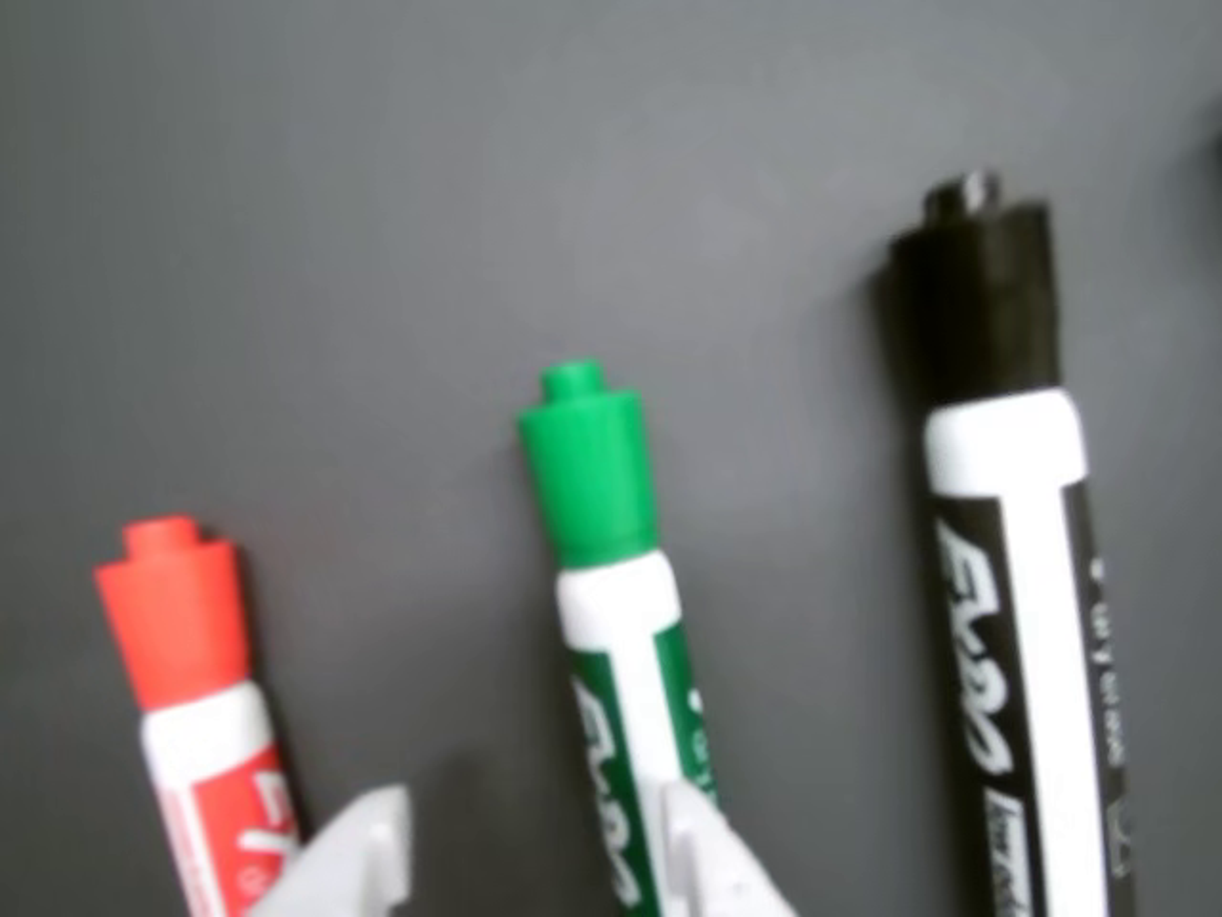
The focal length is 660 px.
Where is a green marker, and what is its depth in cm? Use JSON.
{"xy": [583, 438], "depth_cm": 8.5}
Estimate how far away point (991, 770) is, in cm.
8.5
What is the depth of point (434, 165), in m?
0.11
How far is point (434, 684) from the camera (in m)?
0.12
